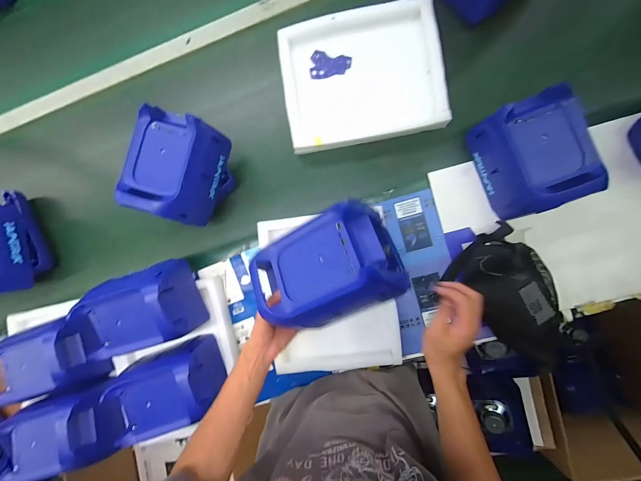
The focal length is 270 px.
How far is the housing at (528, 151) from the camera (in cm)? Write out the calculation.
Edge pixels: (479, 176), (589, 132)
Physical span ~ 23.3 cm
Span in pixels = sqrt((589 - 479)**2 + (176 - 132)**2) = 118 px
Depth = focal length * physical span / span in pixels = 270 * 23.3 / 118 = 53.3 cm
